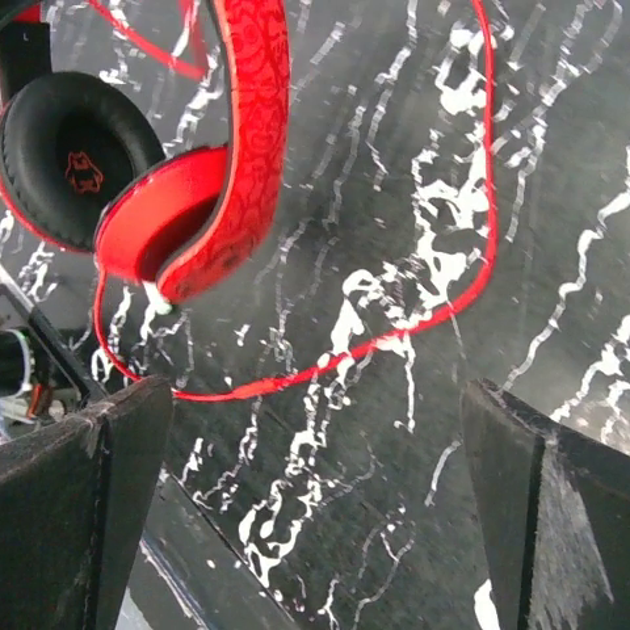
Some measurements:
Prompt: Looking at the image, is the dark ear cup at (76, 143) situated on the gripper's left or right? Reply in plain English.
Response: Relative to the gripper, the dark ear cup at (76, 143) is on the left.

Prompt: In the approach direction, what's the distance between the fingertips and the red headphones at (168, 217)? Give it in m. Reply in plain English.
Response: The remaining forward travel before the fingers are even with the red headphones at (168, 217) is 0.10 metres.

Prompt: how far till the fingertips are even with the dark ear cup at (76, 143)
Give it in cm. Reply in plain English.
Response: The dark ear cup at (76, 143) lies ahead of the gripper tips, along the gripper axis, by 16 centimetres.

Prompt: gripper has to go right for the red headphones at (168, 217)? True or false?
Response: False

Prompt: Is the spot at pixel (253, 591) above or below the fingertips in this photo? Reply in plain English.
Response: The spot at pixel (253, 591) appears below the fingertips in the photo.

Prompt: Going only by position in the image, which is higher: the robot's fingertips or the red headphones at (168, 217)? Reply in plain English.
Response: In the image, the red headphones at (168, 217) appears higher than the robot's fingertips.

